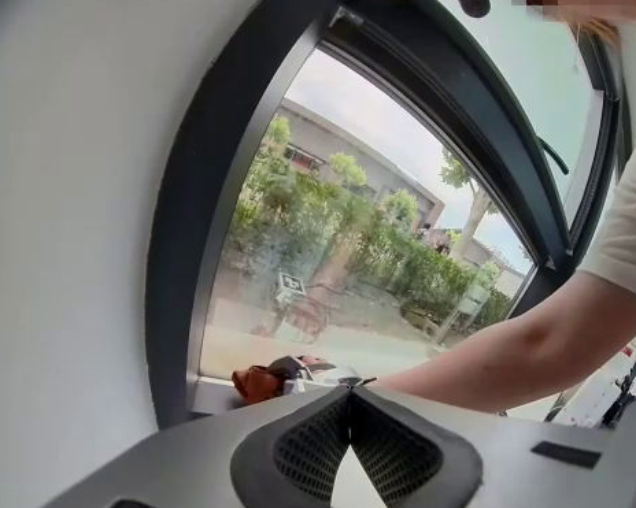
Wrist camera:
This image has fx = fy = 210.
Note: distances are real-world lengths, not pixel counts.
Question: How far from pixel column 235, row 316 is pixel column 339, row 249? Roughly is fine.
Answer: 22 centimetres.

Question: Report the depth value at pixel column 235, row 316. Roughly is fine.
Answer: 34 centimetres.

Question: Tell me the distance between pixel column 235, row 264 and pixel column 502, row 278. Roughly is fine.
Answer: 72 centimetres.

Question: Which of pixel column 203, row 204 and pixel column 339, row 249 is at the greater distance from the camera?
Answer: Pixel column 339, row 249.

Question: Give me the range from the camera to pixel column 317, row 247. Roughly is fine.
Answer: 34 centimetres.

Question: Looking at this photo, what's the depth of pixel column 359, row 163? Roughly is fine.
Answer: 30 centimetres.

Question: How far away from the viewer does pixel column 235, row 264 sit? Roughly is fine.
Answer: 31 centimetres.

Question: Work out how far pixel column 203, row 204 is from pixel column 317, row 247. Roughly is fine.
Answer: 21 centimetres.

